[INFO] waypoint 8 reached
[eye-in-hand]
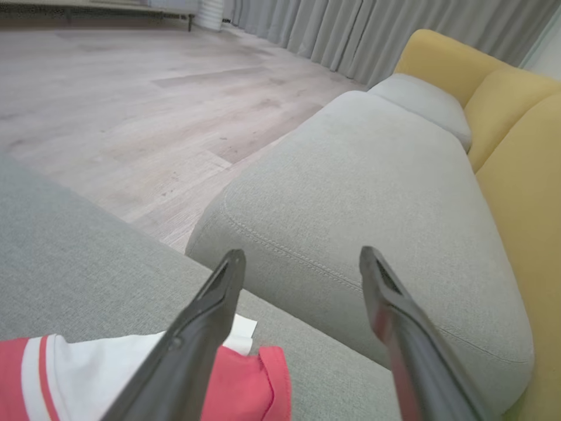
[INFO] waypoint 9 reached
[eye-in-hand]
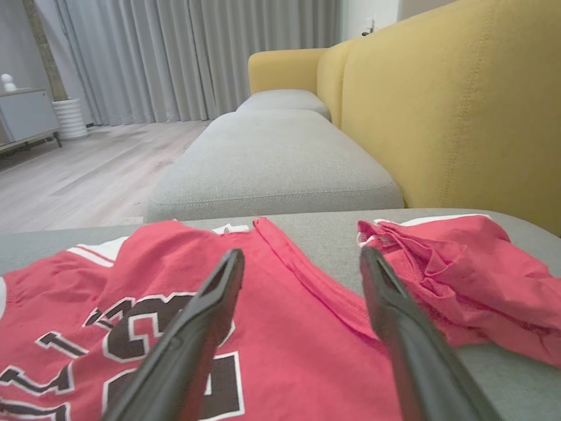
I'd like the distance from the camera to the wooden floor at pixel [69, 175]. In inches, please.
Maybe 75.7 inches.
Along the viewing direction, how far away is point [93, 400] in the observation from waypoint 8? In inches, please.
It's about 6.9 inches away.
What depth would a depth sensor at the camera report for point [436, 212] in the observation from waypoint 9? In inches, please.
Approximately 16.7 inches.
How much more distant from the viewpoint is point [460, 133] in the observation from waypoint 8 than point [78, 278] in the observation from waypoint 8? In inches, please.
The gap is 42.5 inches.
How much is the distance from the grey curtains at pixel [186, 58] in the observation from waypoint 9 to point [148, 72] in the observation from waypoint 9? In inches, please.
They're about 18.1 inches apart.
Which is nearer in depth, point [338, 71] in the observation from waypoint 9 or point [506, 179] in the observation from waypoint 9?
It's point [506, 179] in the observation from waypoint 9.
